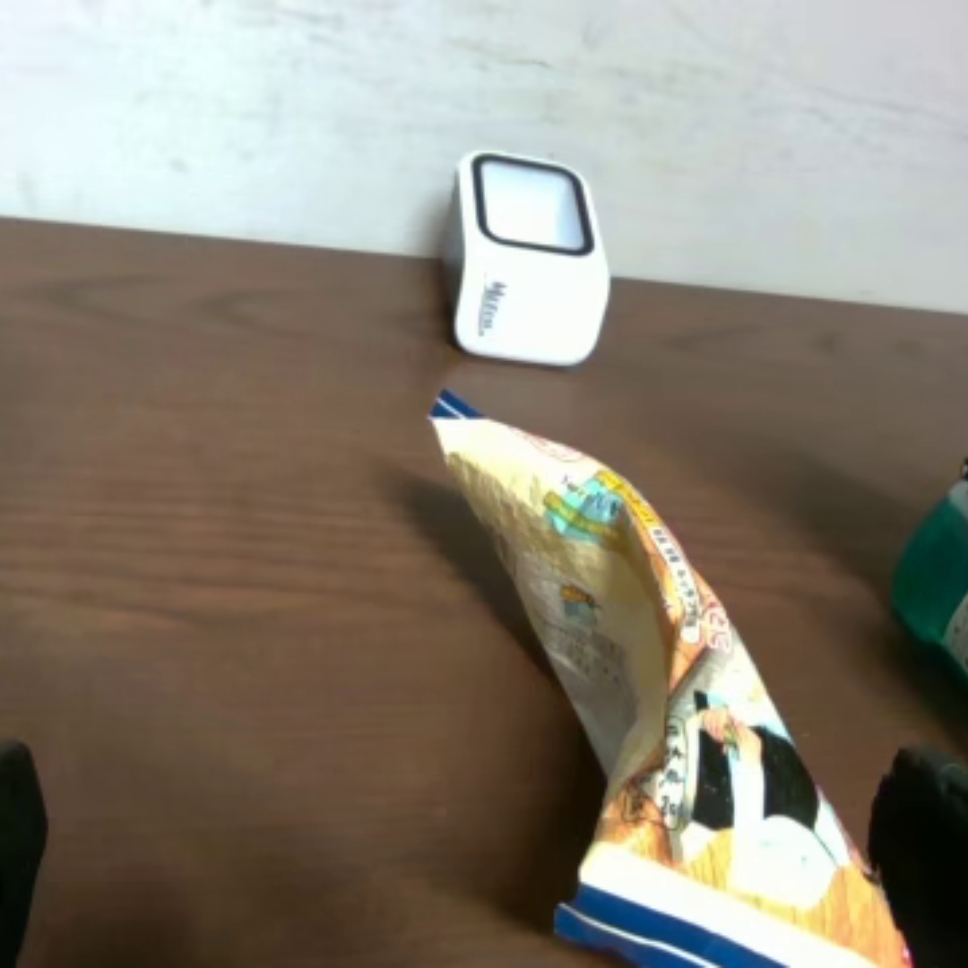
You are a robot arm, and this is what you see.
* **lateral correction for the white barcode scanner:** Right.
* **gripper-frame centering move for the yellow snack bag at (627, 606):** 5.4 cm right, 7.8 cm down.
